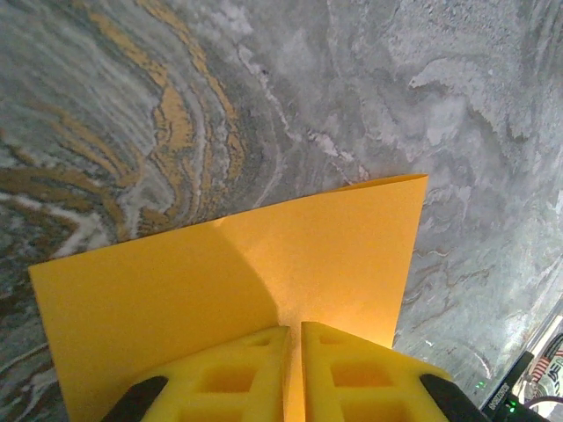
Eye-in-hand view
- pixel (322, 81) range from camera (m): 0.07
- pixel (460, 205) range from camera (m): 0.14
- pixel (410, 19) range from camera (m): 0.09
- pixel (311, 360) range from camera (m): 0.07
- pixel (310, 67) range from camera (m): 0.07
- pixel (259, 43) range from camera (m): 0.06
